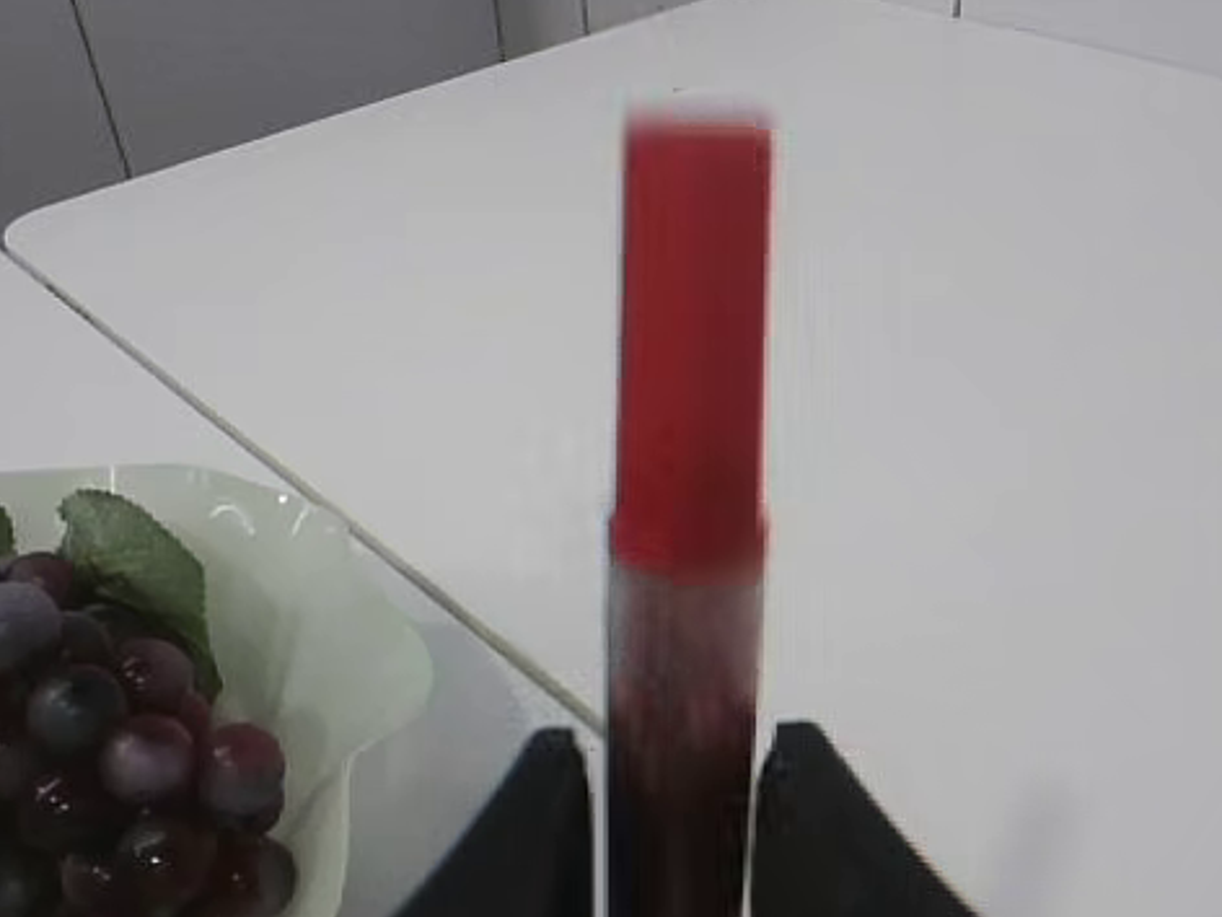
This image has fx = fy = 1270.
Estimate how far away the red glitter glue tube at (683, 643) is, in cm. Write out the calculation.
Actual size ≈ 1.2 cm
Edges: (610, 641), (758, 646)
Size in the image = √((758 − 610)² + (646 − 641)²) = 148 px
Distance from the camera = focal length × actual size / size in the image = 1270 × 1.2 / 148 = 10.3 cm
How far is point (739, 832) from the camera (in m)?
0.109
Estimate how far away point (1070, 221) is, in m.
0.600
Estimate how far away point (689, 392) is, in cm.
9.3
